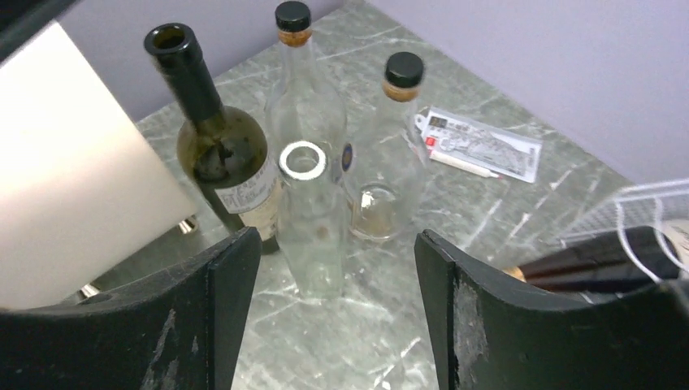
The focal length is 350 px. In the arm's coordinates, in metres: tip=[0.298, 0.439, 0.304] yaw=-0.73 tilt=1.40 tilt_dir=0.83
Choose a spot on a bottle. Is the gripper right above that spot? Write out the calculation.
Bottle: at (228, 166)
Going straight down, the gripper lands at: (340, 337)
Gap right in the picture ≈ -0.089 m
Gap up in the picture ≈ 0.099 m
Picture right, in the arm's axes = (cos(yaw), sin(yaw)) = (cos(-0.73), sin(-0.73)) = (0.745, -0.667)
Picture up, in the arm's axes = (-sin(yaw), cos(yaw)) = (0.667, 0.745)
Move = gap right · picture right + gap up · picture up = -0.089 · (0.745, -0.667) + 0.099 · (0.667, 0.745) = (0.000, 0.133) m
New position = tip + move = (0.298, 0.439) + (0.000, 0.133) = (0.298, 0.572) m
Length of the move = √(0.000² + 0.133²) = 0.133 m
Lined up (within 0.02 m)? 0.133 ≥ 0.02, so no
